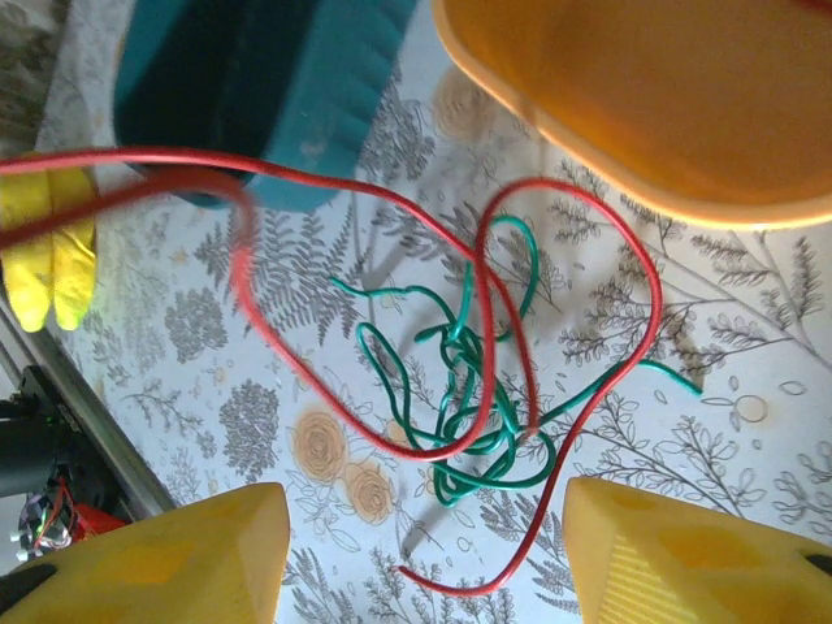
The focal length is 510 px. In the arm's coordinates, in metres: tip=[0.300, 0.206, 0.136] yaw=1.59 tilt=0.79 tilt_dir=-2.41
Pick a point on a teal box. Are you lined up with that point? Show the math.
Teal box: at (260, 79)
Spot straight below the gripper: (600, 435)
Gap right in the picture ≈ -0.192 m
Gap up in the picture ≈ 0.212 m
Picture right, in the arm's axes = (cos(yaw), sin(yaw)) = (cos(1.59), sin(1.59)) = (-0.019, 1.000)
Picture up, in the arm's axes = (-sin(yaw), cos(yaw)) = (-1.000, -0.019)
Move = gap right × picture right + gap up × picture up = -0.192 × (-0.019, 1.000) + 0.212 × (-1.000, -0.019) = (-0.208, -0.196) m
Target = tip + move = (0.300, 0.206) + (-0.208, -0.196) = (0.092, 0.010) m
Distance to move = √((-0.208)² + (-0.196)²) = 0.286 m
Lined up (within 0.02 m)? 0.286 ≥ 0.02, so no
